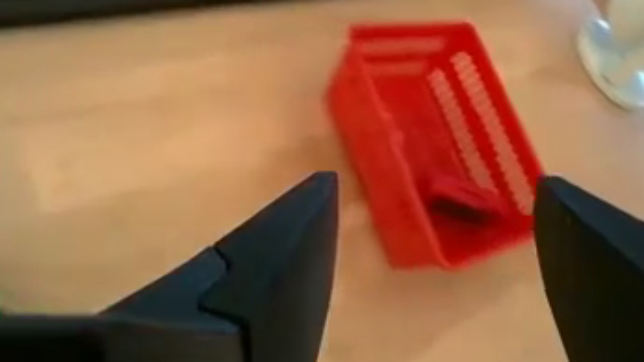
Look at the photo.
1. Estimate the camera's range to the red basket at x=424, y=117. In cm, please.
43.4 cm
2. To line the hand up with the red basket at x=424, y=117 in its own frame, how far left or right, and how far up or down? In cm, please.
right: 2.1 cm and down: 10.8 cm
